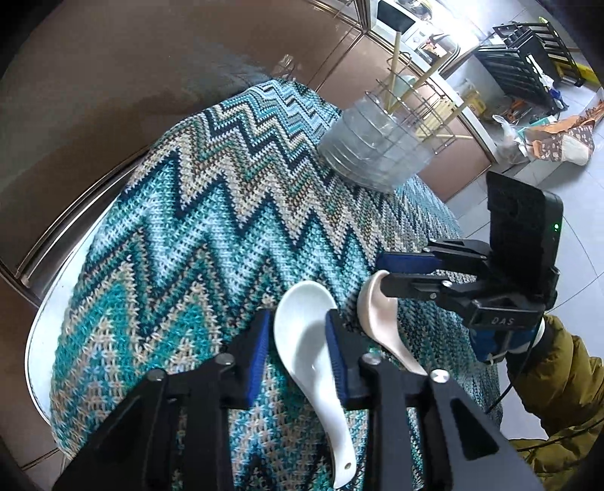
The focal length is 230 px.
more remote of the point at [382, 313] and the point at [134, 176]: The point at [382, 313]
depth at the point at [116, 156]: 13.3 cm
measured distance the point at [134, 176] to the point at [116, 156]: 5.9 cm
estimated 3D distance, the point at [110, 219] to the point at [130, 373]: 8.0 cm
